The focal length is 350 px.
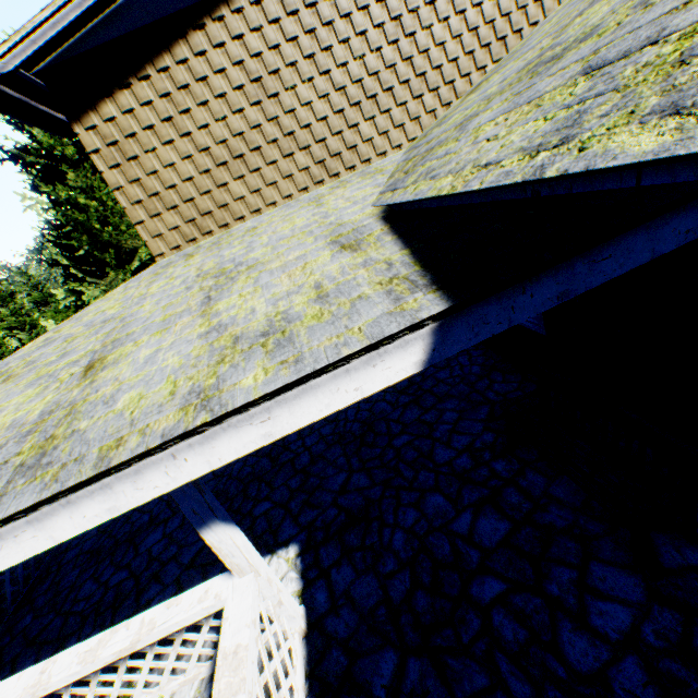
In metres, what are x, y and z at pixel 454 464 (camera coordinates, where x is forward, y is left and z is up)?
(4.85, -1.46, -1.60)

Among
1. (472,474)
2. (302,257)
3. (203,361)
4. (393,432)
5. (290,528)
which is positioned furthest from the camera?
(393,432)

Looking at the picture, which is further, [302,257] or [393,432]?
[393,432]

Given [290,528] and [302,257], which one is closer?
[302,257]

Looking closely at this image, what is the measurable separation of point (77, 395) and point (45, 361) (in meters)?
1.63

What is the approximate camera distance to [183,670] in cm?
386

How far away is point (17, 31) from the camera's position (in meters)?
4.54

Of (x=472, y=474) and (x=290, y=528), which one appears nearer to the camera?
(x=472, y=474)

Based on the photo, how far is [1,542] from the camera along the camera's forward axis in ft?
6.86

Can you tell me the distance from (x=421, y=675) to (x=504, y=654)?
0.73 metres

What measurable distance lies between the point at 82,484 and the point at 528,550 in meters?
3.89

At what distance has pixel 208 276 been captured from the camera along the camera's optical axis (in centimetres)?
434

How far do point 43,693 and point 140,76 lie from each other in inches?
302

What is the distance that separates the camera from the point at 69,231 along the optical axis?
15914 mm

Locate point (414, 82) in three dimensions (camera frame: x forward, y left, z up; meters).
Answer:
(6.12, -1.16, 4.68)

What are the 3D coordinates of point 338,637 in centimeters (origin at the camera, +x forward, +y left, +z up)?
(353, 10, -292)

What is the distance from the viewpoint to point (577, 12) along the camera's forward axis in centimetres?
415

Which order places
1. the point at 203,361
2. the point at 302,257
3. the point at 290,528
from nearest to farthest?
1. the point at 203,361
2. the point at 302,257
3. the point at 290,528

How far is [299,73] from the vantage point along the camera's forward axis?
5.77 metres

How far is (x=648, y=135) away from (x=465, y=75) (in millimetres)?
6666

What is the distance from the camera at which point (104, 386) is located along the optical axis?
285 centimetres

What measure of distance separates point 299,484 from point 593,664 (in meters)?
4.09

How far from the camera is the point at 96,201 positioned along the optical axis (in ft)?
52.0
